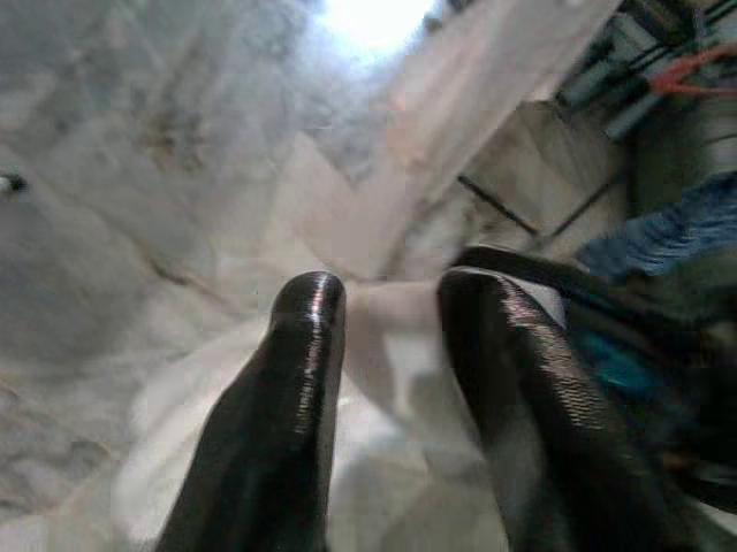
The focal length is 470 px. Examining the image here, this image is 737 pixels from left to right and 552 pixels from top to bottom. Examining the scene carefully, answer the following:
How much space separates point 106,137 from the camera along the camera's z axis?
35.86 inches

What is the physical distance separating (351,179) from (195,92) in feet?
1.340

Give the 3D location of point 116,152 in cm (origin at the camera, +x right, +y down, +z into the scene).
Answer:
(-51.0, -24.3, 91.0)

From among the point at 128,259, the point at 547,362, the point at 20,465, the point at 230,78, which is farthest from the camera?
the point at 230,78

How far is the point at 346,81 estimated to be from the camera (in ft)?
4.257

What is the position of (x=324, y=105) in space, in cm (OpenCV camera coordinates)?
(-13.2, -45.0, 122.1)

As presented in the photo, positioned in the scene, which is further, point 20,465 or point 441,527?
point 441,527

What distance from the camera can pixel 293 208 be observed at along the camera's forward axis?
1.045m

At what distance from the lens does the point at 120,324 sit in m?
0.818

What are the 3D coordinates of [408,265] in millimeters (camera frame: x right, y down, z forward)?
(84, -25, 1150)

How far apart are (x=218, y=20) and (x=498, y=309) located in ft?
4.354

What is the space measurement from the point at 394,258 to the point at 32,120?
2.593 feet

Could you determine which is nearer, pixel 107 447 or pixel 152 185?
pixel 107 447

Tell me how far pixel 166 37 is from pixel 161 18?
57 mm

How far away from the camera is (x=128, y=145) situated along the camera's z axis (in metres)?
0.922

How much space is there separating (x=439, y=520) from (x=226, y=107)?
3.301 feet

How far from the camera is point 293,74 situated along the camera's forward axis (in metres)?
1.213

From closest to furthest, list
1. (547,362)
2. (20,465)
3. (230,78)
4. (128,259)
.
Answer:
(547,362), (20,465), (128,259), (230,78)

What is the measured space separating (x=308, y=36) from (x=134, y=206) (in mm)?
733

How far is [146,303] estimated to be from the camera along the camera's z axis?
33.23 inches

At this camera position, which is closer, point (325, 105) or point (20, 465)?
point (20, 465)

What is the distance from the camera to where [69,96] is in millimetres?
909

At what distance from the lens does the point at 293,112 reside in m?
1.161
